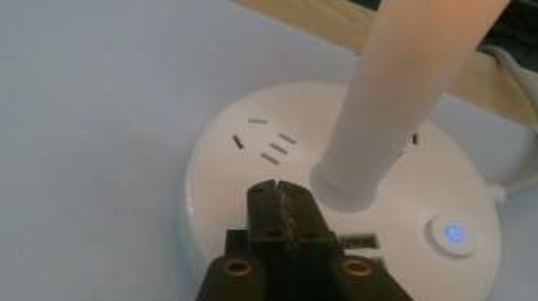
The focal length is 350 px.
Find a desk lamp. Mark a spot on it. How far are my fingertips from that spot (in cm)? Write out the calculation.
Where the fingertips would meet: pixel (268, 214), depth ~ 11.2 cm
Desk lamp: pixel (342, 139), depth ~ 9.8 cm
Ahead = object depth - fingertip depth = 9.8 - 11.2 = -1.4 cm
Right of the fingertips ~ 2.0 cm
Down from the fingertips ~ -2.2 cm
Distance = sqrt(ahead**2 + right**2 + down**2) = sqrt((-1.4)**2 + 2.0**2 + (-2.2)**2) = 3.3 cm
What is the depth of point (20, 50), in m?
0.201
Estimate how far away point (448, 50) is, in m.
0.071
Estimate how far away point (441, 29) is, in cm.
6.8
